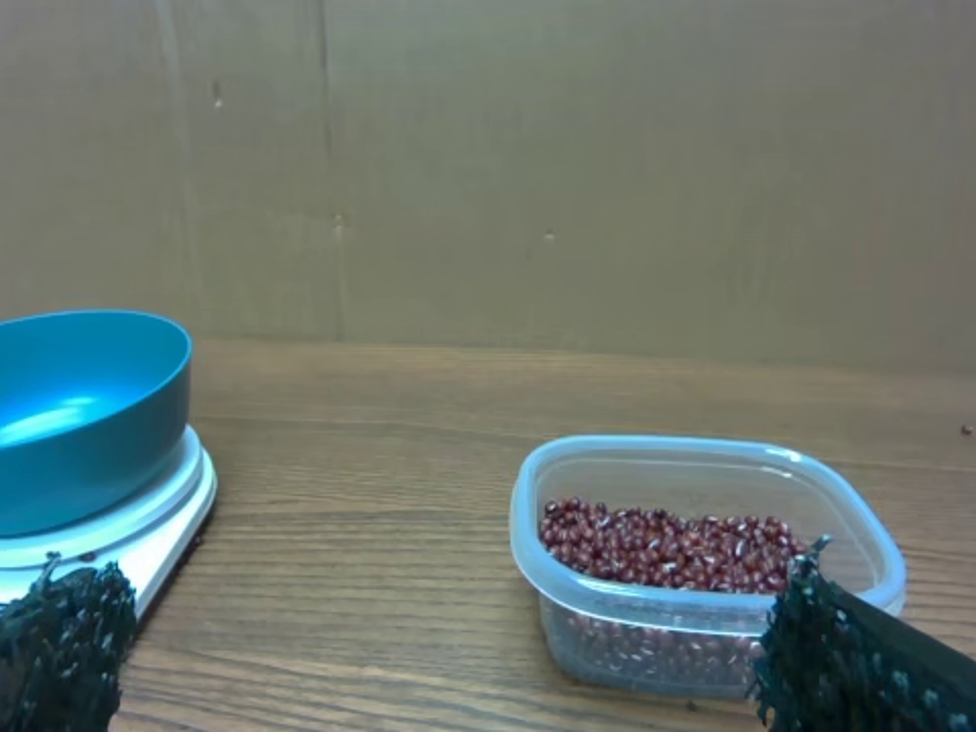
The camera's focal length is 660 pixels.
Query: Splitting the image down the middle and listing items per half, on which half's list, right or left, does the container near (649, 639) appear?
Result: right
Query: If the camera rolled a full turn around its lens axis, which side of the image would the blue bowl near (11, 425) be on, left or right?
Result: left
